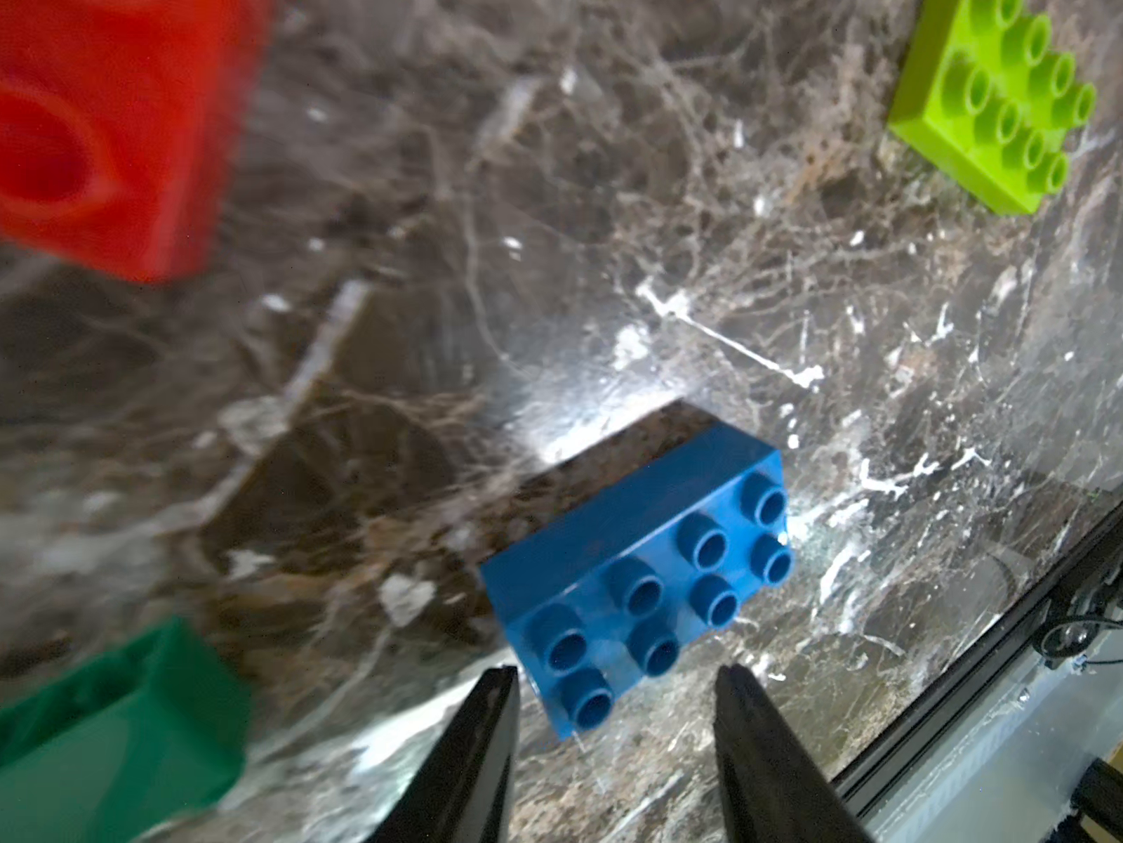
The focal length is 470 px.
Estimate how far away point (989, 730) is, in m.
0.30
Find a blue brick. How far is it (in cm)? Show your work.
Location: (642, 572)
Opposite edges: (519, 656), (785, 497)
Size in the image = √((785 − 519)² + (656 − 497)²) = 310 px
True size ≈ 6.3 cm
Depth = focal length × true size ÷ size in the image = 470 × 6.3 ÷ 310 = 9.6 cm
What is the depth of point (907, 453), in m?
0.16
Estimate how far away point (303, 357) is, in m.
0.07
